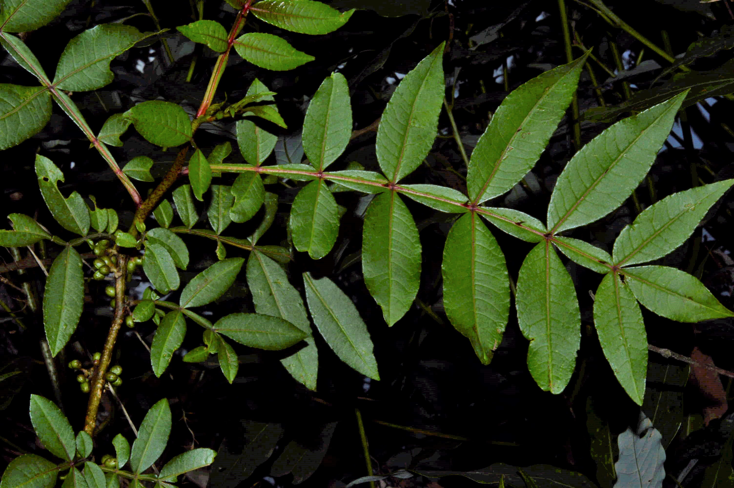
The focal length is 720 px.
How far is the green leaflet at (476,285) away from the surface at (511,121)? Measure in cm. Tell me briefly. It comes to 5.4 cm.
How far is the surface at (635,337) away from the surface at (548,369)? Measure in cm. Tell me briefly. It comes to 3.0 cm.
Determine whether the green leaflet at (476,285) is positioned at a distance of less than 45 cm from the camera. yep
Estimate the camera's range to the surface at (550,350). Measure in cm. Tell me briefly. 23.0 cm from the camera.
